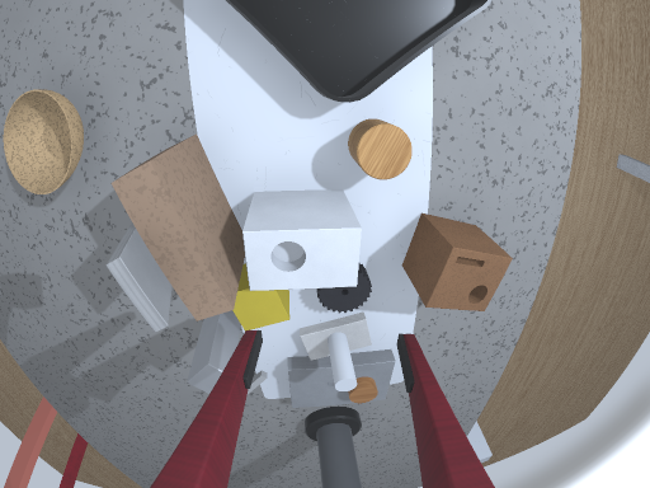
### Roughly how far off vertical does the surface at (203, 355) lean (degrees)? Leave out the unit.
0

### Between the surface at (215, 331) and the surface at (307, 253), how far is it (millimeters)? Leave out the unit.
127

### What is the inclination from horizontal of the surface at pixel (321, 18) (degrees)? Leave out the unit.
0

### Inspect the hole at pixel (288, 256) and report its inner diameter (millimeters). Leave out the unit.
23

